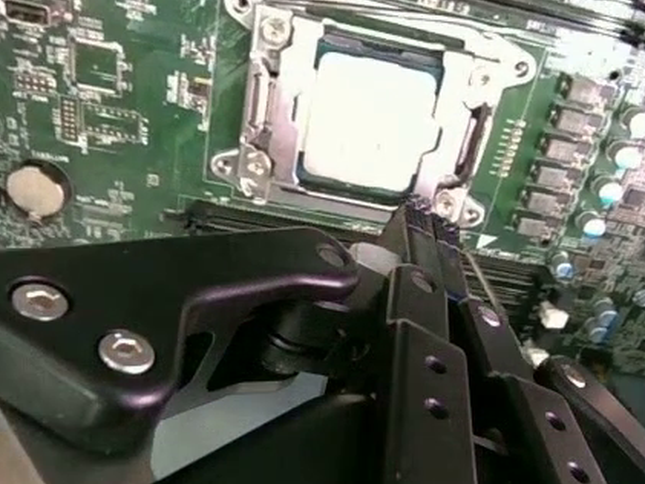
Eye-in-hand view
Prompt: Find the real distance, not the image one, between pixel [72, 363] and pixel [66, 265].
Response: Approximately 0.7 in.

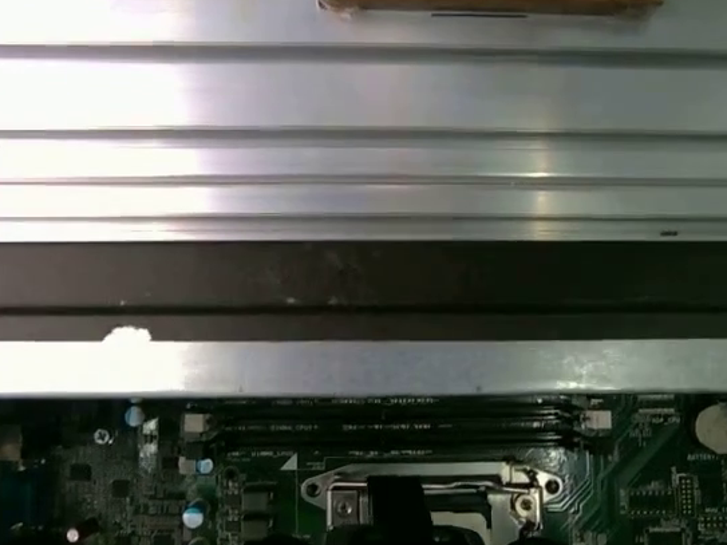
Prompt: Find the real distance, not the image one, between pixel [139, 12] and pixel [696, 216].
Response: Approximately 10.9 in.

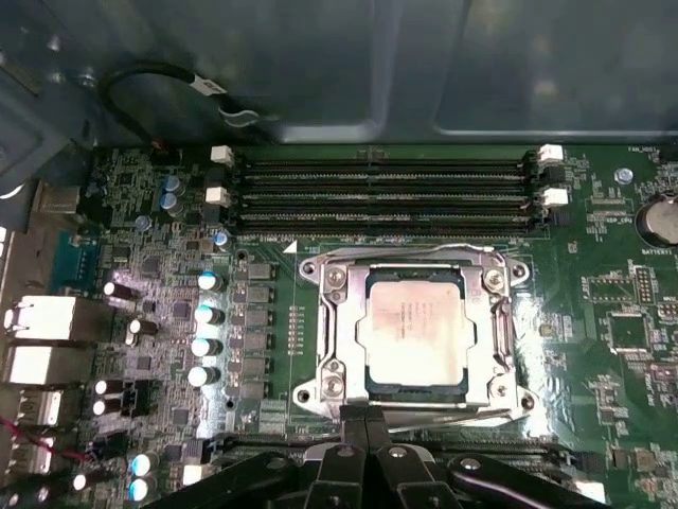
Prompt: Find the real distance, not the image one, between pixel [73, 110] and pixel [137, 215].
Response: Approximately 2.2 in.

